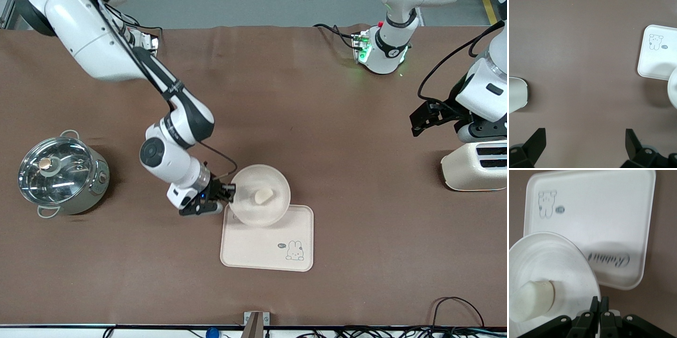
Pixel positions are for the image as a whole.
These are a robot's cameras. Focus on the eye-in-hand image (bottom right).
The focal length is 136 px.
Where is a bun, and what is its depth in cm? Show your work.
Position in the image: (530, 301)
Edges: (524, 284), (537, 317)
Size in pixels = √((537 − 524)² + (317 − 284)²) = 35 px
Physical size ≈ 4.6 cm
Depth = focal length × physical size ÷ size in pixels = 136 × 4.6 ÷ 35 = 17.9 cm
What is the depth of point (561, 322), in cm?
10.5
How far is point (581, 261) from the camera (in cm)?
17.2
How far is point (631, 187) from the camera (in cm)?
23.1
